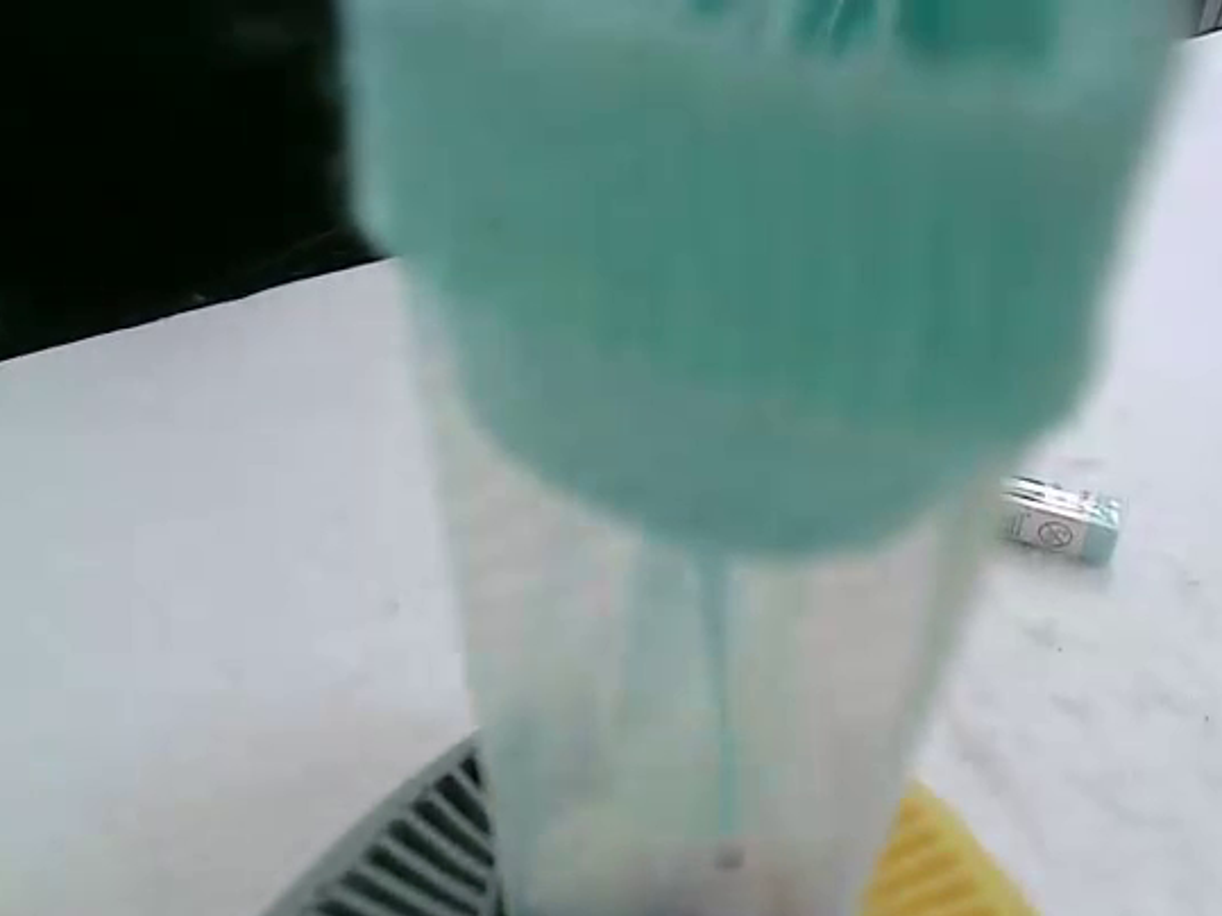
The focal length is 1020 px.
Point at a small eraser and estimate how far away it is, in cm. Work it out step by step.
Pixel: (1062, 518)
Edges: (1050, 555), (1067, 491)
Apparent size = √((1067 - 1050)² + (555 - 491)²) = 66 px
Real size ≈ 2.0 cm
Distance from the camera = focal length × real size / apparent size = 1020 × 2.0 / 66 = 30.9 cm
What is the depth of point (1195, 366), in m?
0.372
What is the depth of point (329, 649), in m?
0.310
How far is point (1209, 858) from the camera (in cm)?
23.3
